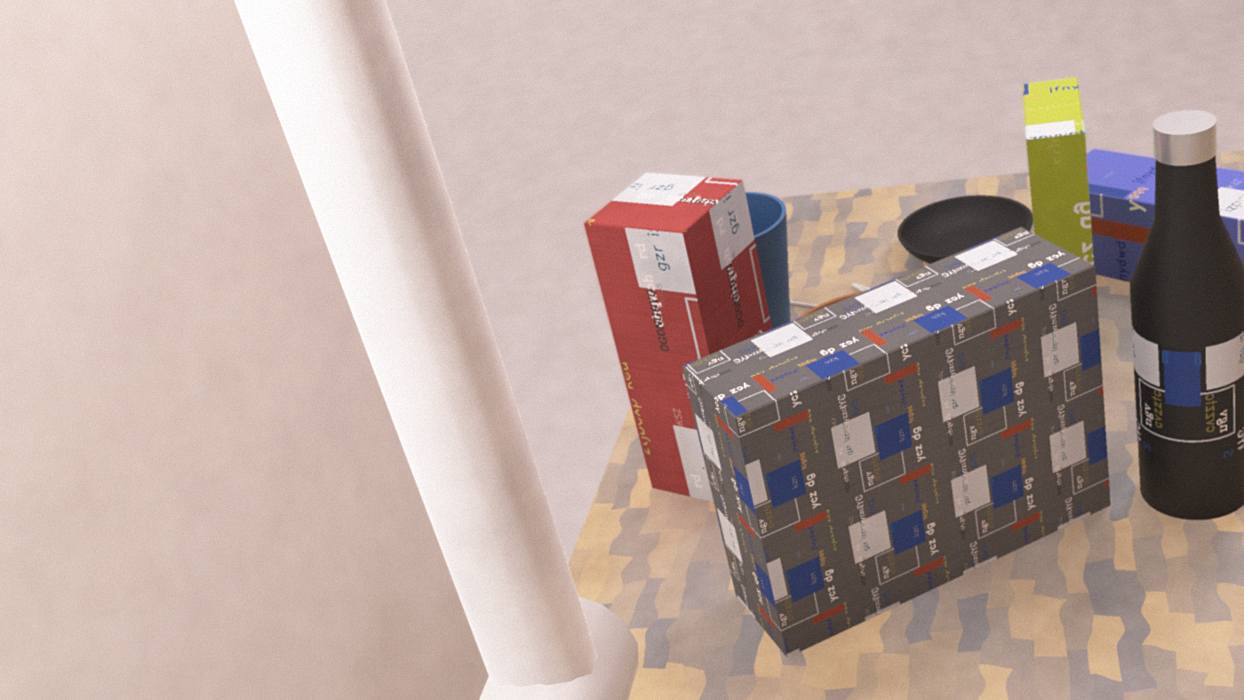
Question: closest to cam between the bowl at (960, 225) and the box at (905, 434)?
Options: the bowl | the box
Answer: the box

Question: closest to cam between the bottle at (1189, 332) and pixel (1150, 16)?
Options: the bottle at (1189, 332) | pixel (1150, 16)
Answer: the bottle at (1189, 332)

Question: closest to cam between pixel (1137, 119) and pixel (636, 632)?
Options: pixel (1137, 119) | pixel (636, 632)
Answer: pixel (636, 632)

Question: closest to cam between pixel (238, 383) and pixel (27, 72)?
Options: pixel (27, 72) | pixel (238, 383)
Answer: pixel (27, 72)

